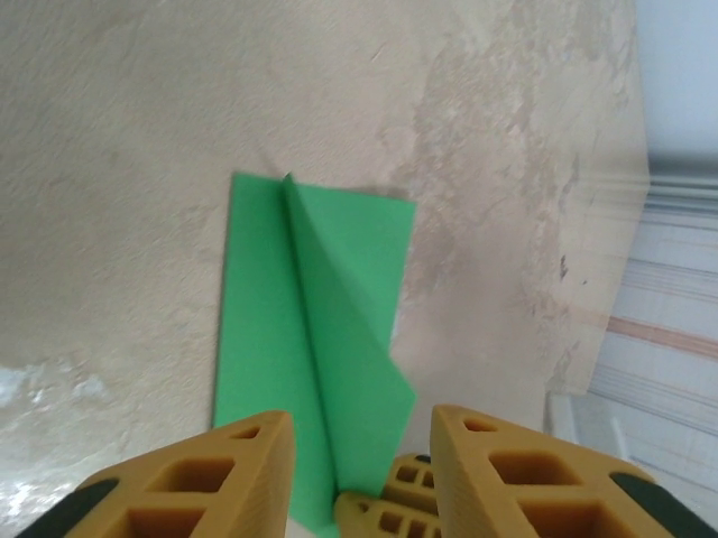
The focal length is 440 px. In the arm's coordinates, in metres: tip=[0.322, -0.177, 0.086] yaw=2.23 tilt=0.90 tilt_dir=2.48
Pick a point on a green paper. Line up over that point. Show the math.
Green paper: at (318, 254)
Going straight down, the gripper lands at: (184, 337)
Gap right in the image ~ 0.051 m
Gap up in the image ~ 0.019 m
Image right, in the arm's axes = (cos(yaw), sin(yaw)) = (cos(2.23), sin(2.23)) = (-0.612, 0.790)
Image up, in the arm's axes = (-sin(yaw), cos(yaw)) = (-0.790, -0.612)
Move = gap right * image right + gap up * image up = 0.051 * (-0.612, 0.790) + 0.019 * (-0.790, -0.612) = (-0.046, 0.029) m
Goal = tip + move = (0.322, -0.177) + (-0.046, 0.029) = (0.276, -0.148) m
Distance to move = sqrt((-0.046)**2 + 0.029**2) = 0.054 m
Lined up before moving (within 0.02 m)? 0.054 >= 0.02, so no
